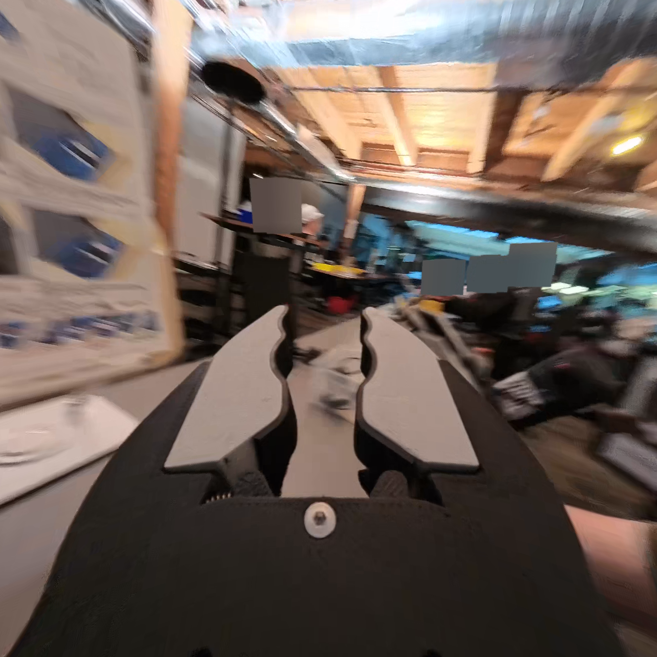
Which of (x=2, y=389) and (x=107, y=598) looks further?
(x=2, y=389)

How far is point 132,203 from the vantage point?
0.393 meters

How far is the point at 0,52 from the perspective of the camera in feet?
0.916

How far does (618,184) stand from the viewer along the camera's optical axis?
14.918 ft

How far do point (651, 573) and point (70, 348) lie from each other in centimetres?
67.6

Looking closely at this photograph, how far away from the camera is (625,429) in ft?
0.714

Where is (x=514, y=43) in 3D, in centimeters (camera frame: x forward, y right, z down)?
(178.5, 120.7, -184.5)

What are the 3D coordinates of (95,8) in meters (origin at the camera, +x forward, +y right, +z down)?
(2.589, -2.190, -3.006)

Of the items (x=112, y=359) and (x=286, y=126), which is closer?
(x=112, y=359)

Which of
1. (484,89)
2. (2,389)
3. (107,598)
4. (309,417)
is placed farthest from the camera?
(484,89)

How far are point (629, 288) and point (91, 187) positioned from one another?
23.437 feet

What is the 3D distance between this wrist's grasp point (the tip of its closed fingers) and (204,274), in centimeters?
245.5

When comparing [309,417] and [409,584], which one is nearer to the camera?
[409,584]

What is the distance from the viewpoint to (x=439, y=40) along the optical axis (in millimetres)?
1896

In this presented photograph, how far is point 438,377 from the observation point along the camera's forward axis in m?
0.086

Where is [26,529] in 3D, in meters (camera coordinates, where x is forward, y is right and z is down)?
(0.290, -0.318, 0.211)

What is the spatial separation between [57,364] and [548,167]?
6795 millimetres

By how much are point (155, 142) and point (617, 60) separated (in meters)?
3.442

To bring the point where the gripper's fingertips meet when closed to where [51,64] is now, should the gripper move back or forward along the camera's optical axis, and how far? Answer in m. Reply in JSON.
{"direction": "forward", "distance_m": 0.170}

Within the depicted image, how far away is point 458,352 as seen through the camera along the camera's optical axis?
235 mm

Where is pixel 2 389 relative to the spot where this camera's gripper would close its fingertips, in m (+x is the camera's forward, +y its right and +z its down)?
(0.131, -0.325, 0.070)

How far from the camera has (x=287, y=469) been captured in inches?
17.59

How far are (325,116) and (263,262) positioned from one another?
185.13 inches

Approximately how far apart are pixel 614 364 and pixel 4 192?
429.6 centimetres

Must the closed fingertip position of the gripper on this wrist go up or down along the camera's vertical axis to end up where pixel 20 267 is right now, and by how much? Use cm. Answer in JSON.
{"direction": "up", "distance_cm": 5.7}

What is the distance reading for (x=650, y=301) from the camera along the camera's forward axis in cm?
463.4

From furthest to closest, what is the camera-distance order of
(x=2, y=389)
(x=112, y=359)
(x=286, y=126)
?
(x=286, y=126), (x=112, y=359), (x=2, y=389)
